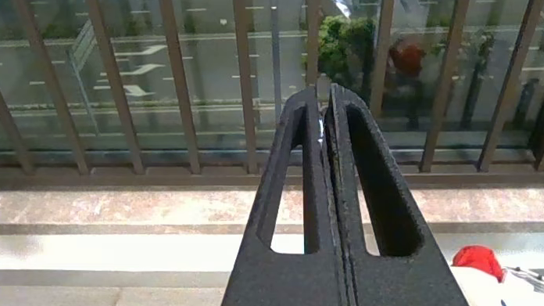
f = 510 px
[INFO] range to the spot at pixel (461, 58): 39.2 inches
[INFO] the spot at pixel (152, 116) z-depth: 45.5 inches
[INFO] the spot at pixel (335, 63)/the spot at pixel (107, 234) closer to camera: The spot at pixel (335, 63)
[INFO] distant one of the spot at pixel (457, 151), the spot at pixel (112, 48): The spot at pixel (457, 151)
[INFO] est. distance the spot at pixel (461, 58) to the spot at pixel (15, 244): 43.6 inches
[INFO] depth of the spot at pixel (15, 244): 49.0 inches
